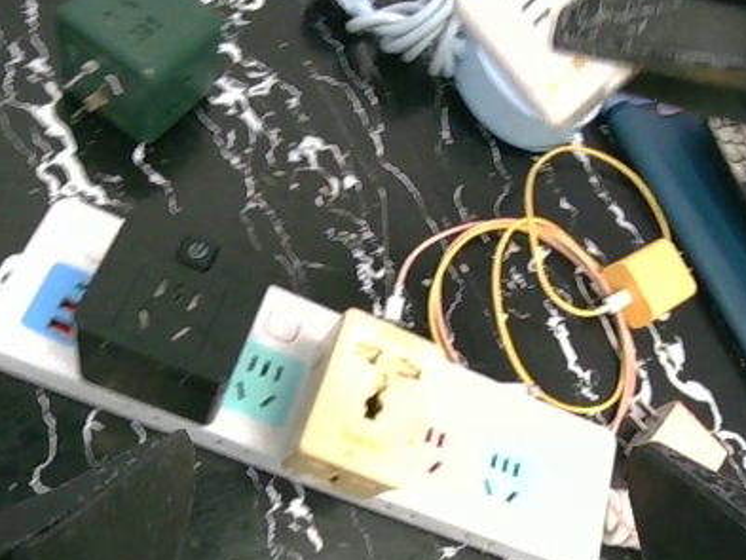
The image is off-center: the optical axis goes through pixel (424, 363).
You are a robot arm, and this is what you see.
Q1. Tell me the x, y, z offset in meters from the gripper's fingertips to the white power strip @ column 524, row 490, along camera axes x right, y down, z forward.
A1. (0.051, 0.043, 0.216)

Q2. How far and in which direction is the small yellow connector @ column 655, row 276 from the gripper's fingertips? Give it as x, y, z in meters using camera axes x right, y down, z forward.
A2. (0.143, -0.073, 0.301)

